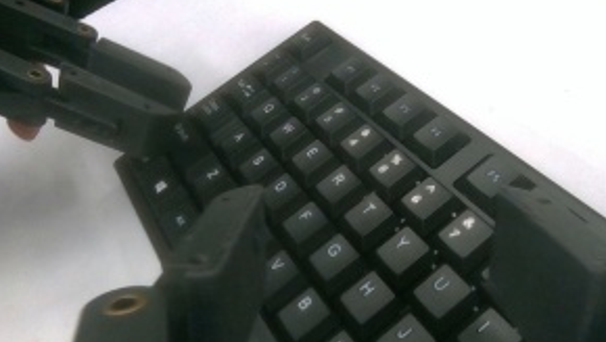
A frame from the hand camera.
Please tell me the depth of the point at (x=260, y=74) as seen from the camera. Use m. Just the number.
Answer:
0.229
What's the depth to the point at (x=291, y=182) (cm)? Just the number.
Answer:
18.0
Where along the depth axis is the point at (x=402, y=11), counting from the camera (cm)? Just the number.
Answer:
25.9
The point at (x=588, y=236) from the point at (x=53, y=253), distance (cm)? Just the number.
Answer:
22.9
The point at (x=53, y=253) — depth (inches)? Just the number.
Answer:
8.9
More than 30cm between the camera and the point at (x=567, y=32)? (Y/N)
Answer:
N
